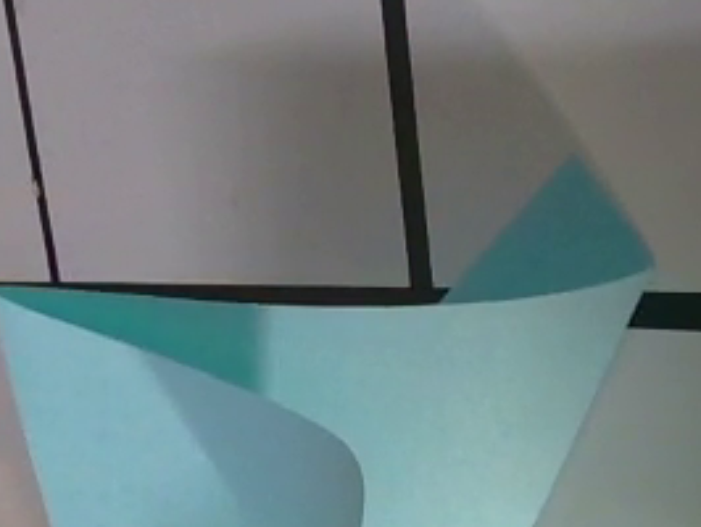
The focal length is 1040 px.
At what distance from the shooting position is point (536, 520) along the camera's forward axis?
12.6 centimetres

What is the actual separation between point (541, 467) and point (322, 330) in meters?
0.031

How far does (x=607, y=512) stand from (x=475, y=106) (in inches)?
1.94

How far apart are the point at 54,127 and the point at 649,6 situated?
12.4 centimetres

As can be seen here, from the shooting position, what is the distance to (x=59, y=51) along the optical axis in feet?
0.628

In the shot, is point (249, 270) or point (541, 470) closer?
point (541, 470)

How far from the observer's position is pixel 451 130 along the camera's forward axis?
12.7 centimetres

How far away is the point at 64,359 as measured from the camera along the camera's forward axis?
0.414ft

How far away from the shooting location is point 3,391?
9.26 inches

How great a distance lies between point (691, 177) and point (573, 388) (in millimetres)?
27

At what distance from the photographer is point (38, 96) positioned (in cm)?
20.0

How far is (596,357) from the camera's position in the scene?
0.380 feet

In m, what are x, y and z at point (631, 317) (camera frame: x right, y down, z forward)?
(0.030, 0.006, 0.112)

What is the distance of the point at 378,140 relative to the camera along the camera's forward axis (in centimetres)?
13.6

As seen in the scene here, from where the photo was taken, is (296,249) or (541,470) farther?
(296,249)

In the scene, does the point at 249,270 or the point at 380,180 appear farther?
the point at 249,270

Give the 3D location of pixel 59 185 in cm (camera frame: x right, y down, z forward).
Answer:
(-5.5, -1.4, 19.9)

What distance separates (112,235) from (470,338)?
0.089 meters

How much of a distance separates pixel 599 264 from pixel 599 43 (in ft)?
0.075

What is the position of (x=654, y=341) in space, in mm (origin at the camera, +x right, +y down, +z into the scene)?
(32, 8, 111)

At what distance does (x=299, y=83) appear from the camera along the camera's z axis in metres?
0.146
